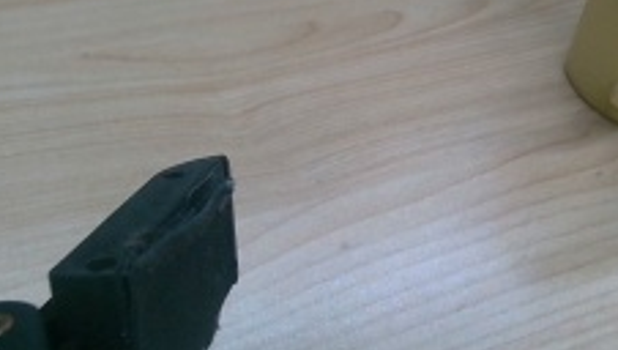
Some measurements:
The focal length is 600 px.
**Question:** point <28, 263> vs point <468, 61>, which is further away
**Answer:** point <468, 61>

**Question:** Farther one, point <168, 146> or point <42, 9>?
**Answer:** point <42, 9>

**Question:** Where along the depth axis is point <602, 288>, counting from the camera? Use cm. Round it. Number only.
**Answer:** 20

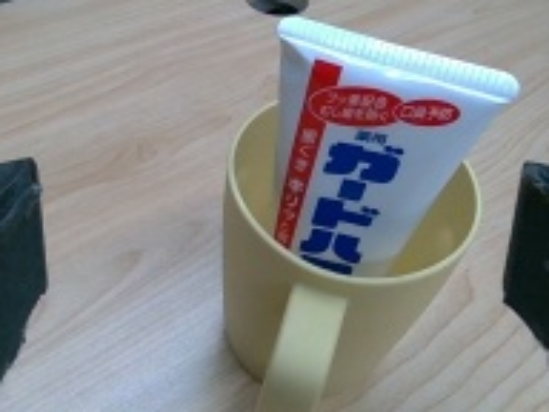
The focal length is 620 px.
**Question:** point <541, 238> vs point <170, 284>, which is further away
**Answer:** point <170, 284>

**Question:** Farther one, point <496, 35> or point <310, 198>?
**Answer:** point <496, 35>

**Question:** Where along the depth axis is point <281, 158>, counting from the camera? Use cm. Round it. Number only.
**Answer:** 19

